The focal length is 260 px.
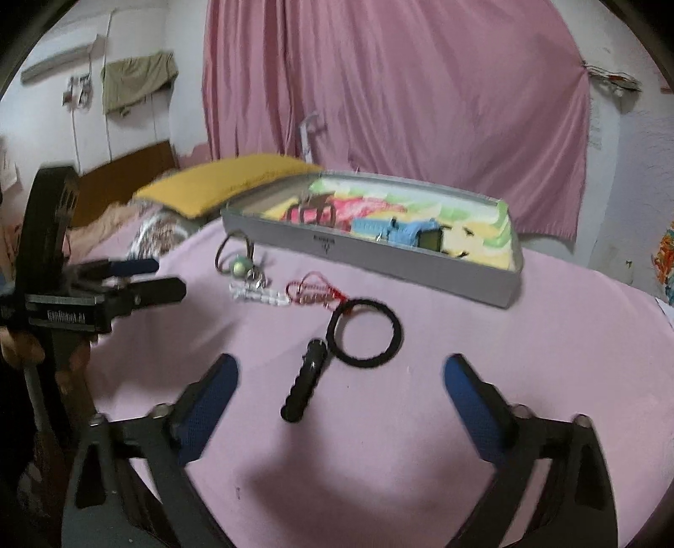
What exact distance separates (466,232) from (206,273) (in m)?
0.321

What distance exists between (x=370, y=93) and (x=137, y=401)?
4.767ft

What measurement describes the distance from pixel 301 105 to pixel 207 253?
1.417m

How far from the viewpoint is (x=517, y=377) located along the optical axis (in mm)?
139

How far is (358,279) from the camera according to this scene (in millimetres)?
235

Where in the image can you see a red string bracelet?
[316, 293]

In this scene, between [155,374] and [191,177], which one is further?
[191,177]

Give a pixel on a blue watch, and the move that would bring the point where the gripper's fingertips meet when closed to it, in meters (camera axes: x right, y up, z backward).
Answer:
(405, 234), offset (0.056, 0.079, -0.088)

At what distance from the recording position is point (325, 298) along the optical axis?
21.5cm

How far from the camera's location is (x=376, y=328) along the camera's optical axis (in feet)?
0.614

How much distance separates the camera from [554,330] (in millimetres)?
166

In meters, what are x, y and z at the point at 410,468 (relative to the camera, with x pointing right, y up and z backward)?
(0.036, -0.095, -0.105)

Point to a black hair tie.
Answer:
(365, 333)

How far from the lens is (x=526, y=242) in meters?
1.119

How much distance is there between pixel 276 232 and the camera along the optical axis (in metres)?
0.268

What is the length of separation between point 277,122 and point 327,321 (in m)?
1.651

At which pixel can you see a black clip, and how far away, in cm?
(306, 384), 14.6 cm

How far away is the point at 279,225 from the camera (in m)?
0.256

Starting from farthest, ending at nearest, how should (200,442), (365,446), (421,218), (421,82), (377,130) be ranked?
1. (377,130)
2. (421,82)
3. (421,218)
4. (365,446)
5. (200,442)

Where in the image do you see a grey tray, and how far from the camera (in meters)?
(379, 259), 0.222 meters

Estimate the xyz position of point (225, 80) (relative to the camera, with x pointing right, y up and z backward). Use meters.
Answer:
(-0.811, 1.450, -1.286)

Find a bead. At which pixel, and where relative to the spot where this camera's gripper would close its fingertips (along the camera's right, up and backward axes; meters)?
[238, 264], offset (-0.098, 0.056, -0.107)

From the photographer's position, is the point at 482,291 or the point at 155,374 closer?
the point at 155,374
